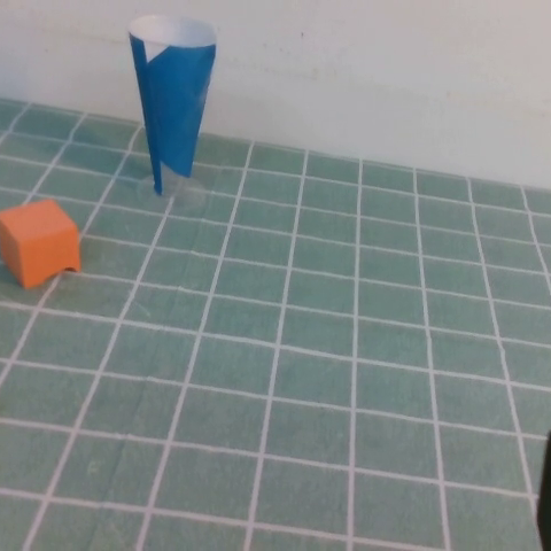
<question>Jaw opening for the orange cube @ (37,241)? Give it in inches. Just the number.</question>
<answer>1.9</answer>
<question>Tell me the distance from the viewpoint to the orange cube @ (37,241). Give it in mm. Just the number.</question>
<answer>427</answer>
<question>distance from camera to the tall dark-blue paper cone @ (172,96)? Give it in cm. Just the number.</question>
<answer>48.4</answer>
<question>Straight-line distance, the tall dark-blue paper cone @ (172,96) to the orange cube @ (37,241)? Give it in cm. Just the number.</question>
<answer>13.9</answer>
